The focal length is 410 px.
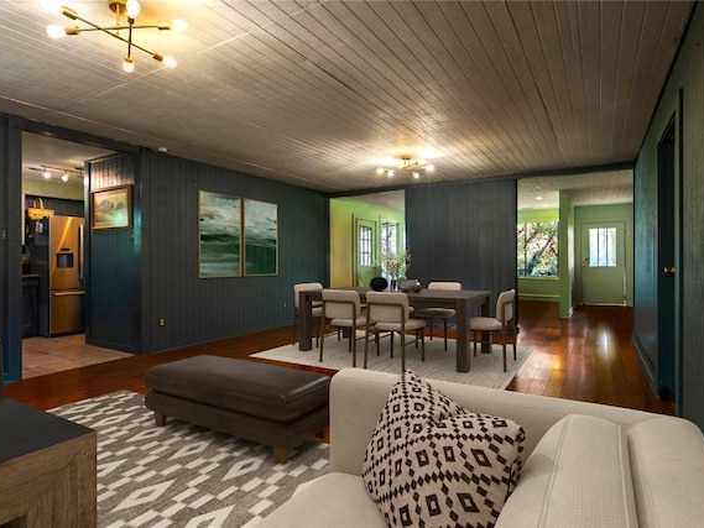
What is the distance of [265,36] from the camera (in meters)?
2.60

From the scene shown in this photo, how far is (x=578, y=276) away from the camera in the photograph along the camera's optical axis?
11.0 m

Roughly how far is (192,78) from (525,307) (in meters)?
9.27

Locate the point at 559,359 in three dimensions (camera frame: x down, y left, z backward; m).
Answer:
(1.10, -2.41, -4.83)

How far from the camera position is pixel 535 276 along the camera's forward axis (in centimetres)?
1158

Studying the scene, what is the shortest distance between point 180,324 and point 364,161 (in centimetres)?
342

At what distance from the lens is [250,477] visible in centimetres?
213

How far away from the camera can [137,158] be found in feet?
17.1

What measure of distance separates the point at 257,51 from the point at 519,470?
284cm

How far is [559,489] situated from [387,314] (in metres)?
3.66

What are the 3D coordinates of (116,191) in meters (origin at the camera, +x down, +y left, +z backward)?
(-0.97, 3.12, -5.43)

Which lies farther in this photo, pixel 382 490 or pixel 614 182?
pixel 614 182

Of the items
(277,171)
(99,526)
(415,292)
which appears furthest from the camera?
(277,171)

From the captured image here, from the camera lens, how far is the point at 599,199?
9818mm

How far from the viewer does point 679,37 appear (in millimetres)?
2638

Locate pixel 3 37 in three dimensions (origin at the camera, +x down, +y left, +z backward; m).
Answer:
(-1.42, 2.19, -2.56)

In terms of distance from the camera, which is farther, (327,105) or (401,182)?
(401,182)

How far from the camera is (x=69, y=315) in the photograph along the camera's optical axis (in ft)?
21.5

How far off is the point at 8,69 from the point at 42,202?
4.92m

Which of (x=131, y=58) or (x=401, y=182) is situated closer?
(x=131, y=58)

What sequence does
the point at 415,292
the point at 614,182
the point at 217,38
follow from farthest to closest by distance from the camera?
the point at 614,182, the point at 415,292, the point at 217,38

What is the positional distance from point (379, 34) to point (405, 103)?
1.15 metres

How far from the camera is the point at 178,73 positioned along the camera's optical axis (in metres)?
3.10
